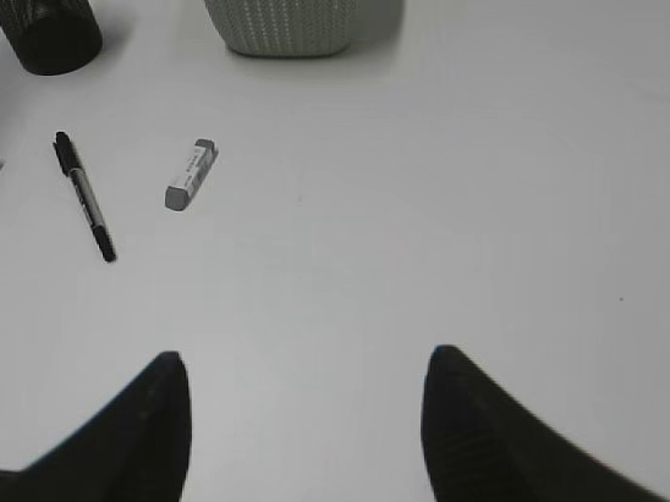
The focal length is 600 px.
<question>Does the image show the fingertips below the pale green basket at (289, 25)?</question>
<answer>Yes.</answer>
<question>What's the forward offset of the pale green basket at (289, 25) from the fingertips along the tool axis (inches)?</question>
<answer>Close to 16.9 in.</answer>
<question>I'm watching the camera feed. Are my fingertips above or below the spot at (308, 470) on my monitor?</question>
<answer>In the photo, the fingertips are above the spot at (308, 470).</answer>
